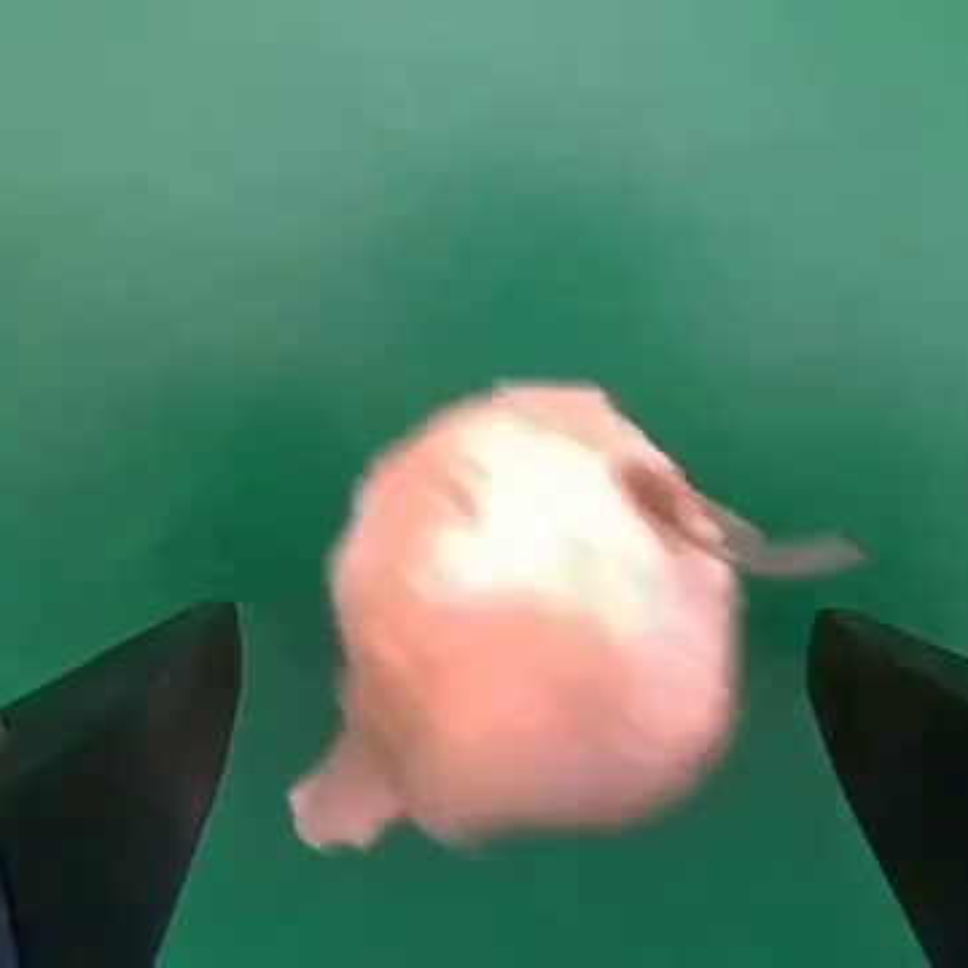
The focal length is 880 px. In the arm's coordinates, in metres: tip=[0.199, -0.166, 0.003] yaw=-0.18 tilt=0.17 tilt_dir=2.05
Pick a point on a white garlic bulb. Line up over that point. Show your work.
White garlic bulb: pixel (528, 617)
Going straight down, the gripper lands at: (533, 640)
Error right in the picture ≈ 0.000 m
Error up in the picture ≈ 0.011 m
Picture right, in the arm's axes = (cos(yaw), sin(yaw)) = (cos(-0.18), sin(-0.18)) = (0.984, -0.179)
Picture up, in the arm's axes = (-sin(yaw), cos(yaw)) = (0.179, 0.984)
Move = error right × picture right + error up × picture up = 0.000 × (0.984, -0.179) + 0.011 × (0.179, 0.984) = (0.002, 0.011) m
New position = tip + move = (0.199, -0.166) + (0.002, 0.011) = (0.201, -0.155) m
Length of the move = √(0.002² + 0.011²) = 0.011 m
Lined up before the move (within 0.02 m)? 0.011 < 0.02, so yes
